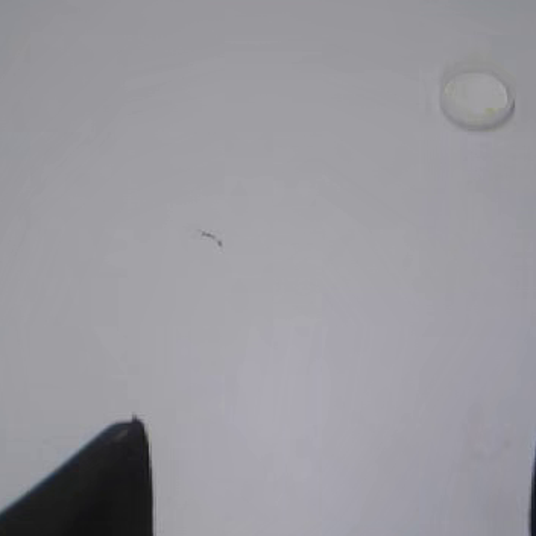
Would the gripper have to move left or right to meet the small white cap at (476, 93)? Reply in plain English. Relative to my fingers, the small white cap at (476, 93) is on my right.
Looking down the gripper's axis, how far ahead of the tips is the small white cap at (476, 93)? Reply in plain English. The gripper's remaining advance to be level with the small white cap at (476, 93) is 12 in.
